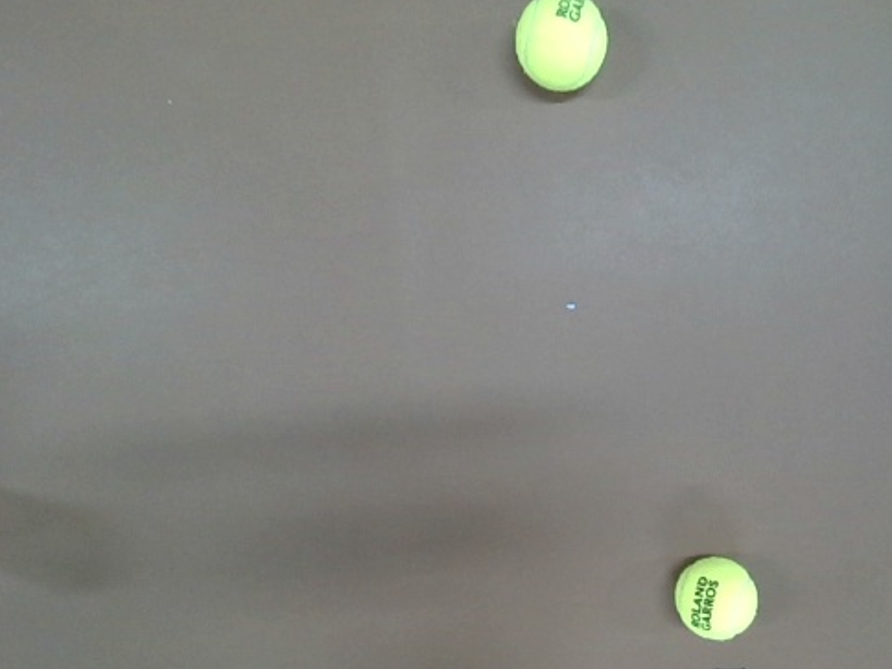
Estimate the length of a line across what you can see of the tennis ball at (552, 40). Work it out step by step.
Real span ~ 6.6 cm
Edges: (516, 40), (607, 40)
Apparent span = 607 - 516 = 91 px
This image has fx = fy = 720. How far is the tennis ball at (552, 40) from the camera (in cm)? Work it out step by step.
Depth = focal length * real span / apparent span = 720 * 6.6 / 91 = 52.2 cm
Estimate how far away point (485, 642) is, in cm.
65.4
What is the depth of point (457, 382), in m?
0.611
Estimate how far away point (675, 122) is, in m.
0.569
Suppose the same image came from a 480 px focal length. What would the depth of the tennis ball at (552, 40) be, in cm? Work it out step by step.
Depth = focal length * real span / apparent span = 480 * 6.6 / 91 = 34.8 cm
